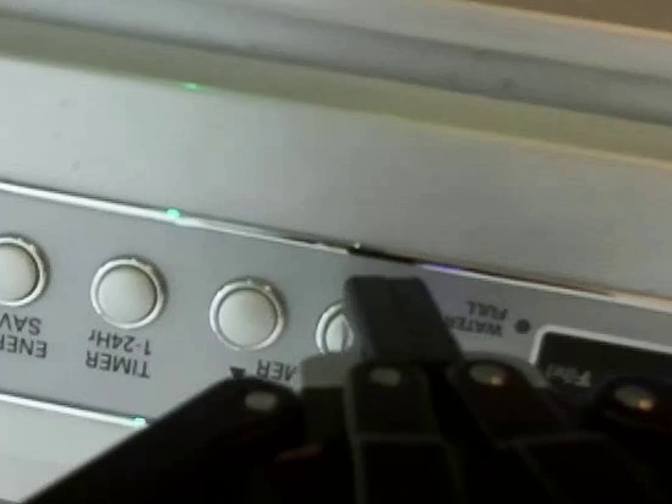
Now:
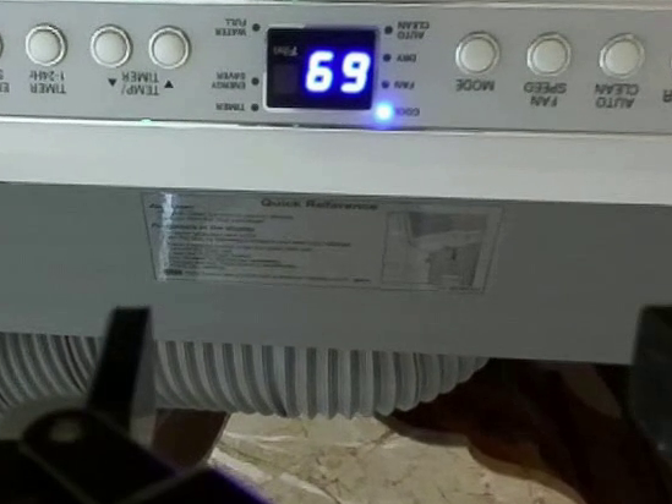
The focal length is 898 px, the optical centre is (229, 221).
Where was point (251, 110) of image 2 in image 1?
hidden
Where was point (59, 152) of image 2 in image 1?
hidden
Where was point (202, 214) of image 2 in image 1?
out of view
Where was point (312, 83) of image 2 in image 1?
hidden
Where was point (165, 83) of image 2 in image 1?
hidden
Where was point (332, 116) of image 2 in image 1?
hidden
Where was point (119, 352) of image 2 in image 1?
on the gripper
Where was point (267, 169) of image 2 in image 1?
out of view
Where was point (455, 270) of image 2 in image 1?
out of view
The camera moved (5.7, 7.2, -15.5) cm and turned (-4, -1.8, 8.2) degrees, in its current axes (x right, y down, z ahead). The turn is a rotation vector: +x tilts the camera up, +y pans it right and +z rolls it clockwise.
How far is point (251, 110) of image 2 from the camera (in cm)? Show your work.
Match in image 1: hidden, so can't triangulate
Estimated depth ≈ 34.6 cm
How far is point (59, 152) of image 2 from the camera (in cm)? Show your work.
Match in image 1: hidden, so can't triangulate
Estimated depth ≈ 35.9 cm
